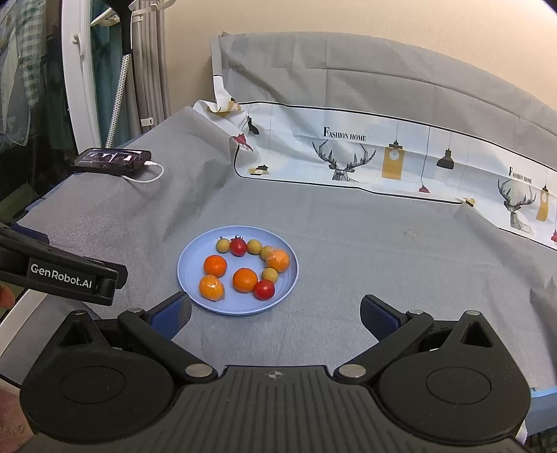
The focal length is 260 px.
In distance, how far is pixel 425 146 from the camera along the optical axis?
637 mm

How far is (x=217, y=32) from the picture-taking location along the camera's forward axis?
30.45 inches

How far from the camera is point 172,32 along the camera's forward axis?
80.0cm

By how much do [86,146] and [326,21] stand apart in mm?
1097

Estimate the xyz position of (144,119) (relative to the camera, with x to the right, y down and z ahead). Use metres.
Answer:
(-0.489, -0.423, 0.808)

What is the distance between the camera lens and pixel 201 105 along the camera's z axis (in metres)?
0.600

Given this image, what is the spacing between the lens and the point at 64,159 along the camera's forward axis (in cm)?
146.2

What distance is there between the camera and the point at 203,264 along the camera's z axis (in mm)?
432

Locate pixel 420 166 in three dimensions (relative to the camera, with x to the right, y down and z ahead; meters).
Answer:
(0.427, -0.200, 0.672)

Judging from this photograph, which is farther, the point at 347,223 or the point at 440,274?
the point at 347,223

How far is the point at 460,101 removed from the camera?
1.765ft

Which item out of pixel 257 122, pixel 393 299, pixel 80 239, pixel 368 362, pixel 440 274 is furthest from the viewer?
pixel 257 122

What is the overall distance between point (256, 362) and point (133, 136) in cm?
96.6

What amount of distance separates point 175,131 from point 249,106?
0.287 meters

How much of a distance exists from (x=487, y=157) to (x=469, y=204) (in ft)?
0.566

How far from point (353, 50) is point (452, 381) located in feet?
2.611

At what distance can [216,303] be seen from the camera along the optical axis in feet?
1.230

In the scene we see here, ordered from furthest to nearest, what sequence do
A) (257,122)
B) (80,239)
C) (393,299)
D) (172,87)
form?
(172,87) → (257,122) → (393,299) → (80,239)

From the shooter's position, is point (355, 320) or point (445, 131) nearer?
point (355, 320)

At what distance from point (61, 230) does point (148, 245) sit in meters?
0.154

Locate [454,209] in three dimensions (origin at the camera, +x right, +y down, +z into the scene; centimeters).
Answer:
(47.9, -6.5, 58.3)

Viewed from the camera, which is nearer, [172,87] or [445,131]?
[445,131]

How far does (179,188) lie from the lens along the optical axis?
47.6cm
